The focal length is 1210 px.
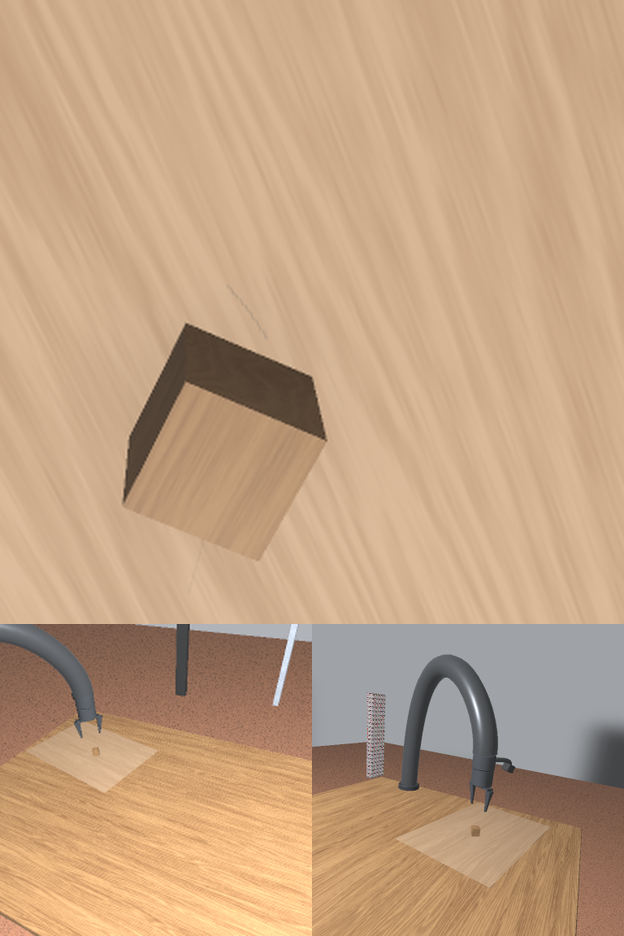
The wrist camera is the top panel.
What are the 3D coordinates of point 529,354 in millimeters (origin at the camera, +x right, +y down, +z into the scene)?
(37, 7, 213)

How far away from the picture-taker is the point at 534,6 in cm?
19.2

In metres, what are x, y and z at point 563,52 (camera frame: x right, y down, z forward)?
(0.039, -0.040, 0.195)

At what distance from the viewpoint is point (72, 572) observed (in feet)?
0.726

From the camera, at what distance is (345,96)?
0.194m

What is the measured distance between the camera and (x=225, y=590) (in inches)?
8.88

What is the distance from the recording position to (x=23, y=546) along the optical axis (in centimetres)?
21.8

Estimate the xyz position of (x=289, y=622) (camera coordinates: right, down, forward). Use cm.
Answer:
(-0.4, 5.9, 22.9)

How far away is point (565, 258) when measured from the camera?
0.681ft

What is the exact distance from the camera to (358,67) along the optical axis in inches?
7.58

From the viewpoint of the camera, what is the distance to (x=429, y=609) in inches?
9.09

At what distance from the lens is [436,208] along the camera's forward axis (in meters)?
0.202
